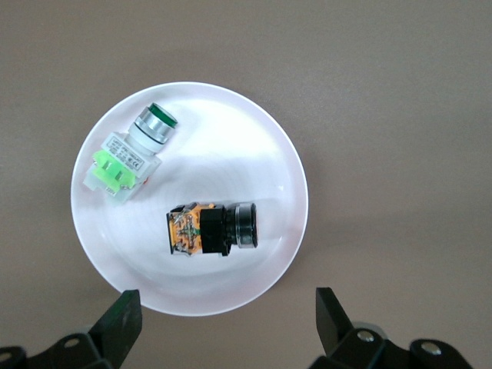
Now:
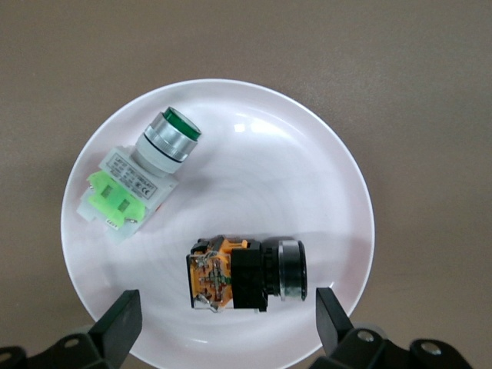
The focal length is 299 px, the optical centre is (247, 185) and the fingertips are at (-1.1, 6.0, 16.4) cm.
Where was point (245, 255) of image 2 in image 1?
[210, 212]
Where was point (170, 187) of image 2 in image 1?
[154, 163]
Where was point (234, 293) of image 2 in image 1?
[202, 241]
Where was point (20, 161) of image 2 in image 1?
[38, 146]
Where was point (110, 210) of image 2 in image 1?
[109, 179]
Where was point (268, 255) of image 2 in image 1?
[228, 213]
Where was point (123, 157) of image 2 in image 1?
[119, 140]
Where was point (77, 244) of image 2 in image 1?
[83, 209]
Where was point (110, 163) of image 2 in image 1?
[109, 144]
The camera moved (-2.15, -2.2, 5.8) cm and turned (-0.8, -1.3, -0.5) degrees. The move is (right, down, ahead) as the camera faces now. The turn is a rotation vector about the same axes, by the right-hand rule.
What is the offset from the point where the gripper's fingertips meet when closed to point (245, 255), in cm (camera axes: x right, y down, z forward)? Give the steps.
Match in image 1: (210, 212)
Lens distortion: small
Corrected for the turn = (210, 212) rotated by (0.8, 1.3, 0.5) degrees = (217, 207)
Parallax in y = 207 − 255 = -48 px
Pixels from centre = 207 − 185 = 22 px
Depth = (focal length × move down − pixels from centre × move ahead) / parallax = (299 × (-2.2) − 22 × 5.8) / (-48) = (-657.8 − 127.6) / (-48) = -785.4 / (-48) = 16.4 cm
Right of the camera = (x − centre x) × depth / focal length = (245 − 247) × 16.4 / 299 = -0.1 cm
Down from the camera = (y − centre y) × depth / focal length = (255 − 185) × 16.4 / 299 = 3.8 cm
From the fingertips = (right, down, depth) − fingertips = (-0.1, 3.8, 16.4) − (-1.1, 6.0, 16.4) = (1.0, -2.2, 0.0) cm
Would the fingertips close on that exact spot? no
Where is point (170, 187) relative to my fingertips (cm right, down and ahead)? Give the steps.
Match in image 1: (154, 163)
Lens distortion: small
Corrected for the turn = (154, 163) rotated by (0.8, 1.3, 0.5) degrees = (162, 158)
Parallax in y = 158 − 187 = -29 px
Pixels from centre = 158 − 185 = -27 px
Depth = (focal length × move down − pixels from centre × move ahead) / parallax = (299 × (-2.2) − (-27) × 5.8) / (-29) = (-657.8 − (-156.6)) / (-29) = -501.2 / (-29) = 17.3 cm
Right of the camera = (x − centre x) × depth / focal length = (170 − 247) × 17.3 / 299 = -4.5 cm
Down from the camera = (y − centre y) × depth / focal length = (187 − 185) × 17.3 / 299 = 0.1 cm
From the fingertips = (right, down, depth) − fingertips = (-4.5, 0.1, 17.3) − (-1.1, 6.0, 16.4) = (-3.4, -5.9, 0.9) cm
Would the fingertips close on that exact spot? no
